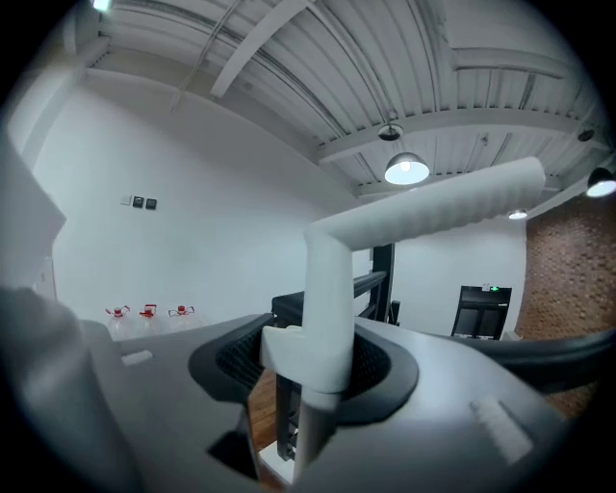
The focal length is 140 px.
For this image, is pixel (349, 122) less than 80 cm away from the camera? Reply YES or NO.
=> NO
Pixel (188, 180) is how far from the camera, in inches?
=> 43.5 in
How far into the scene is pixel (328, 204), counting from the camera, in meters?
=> 2.829 m
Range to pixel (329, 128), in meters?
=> 1.944 m
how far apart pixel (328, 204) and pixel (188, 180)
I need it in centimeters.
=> 235.1 cm
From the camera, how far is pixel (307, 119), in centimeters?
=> 180.7 cm
